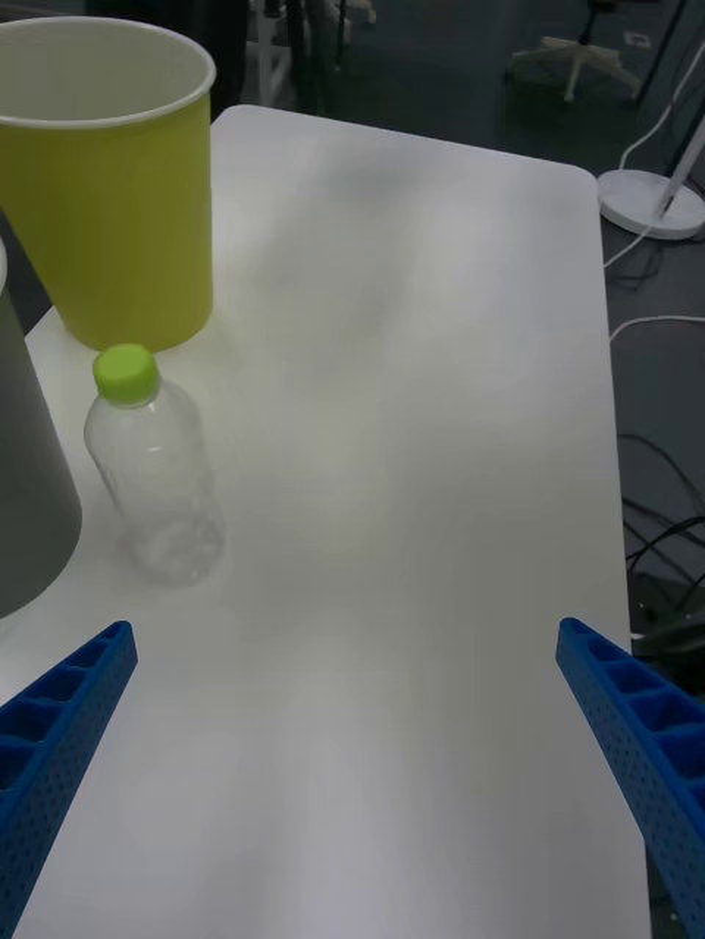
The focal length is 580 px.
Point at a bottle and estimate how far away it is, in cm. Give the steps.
Position in the image: (156, 477)
Edge pixels: (105, 485), (202, 444)
Span in the image = sqrt((202 - 105)^2 + (485 - 444)^2) = 105 px
True span: about 6.0 cm
Depth = focal length * true span / span in the image = 580 * 6.0 / 105 = 33.1 cm
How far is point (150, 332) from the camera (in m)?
0.569
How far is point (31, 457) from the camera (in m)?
0.358
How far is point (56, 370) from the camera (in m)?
0.566
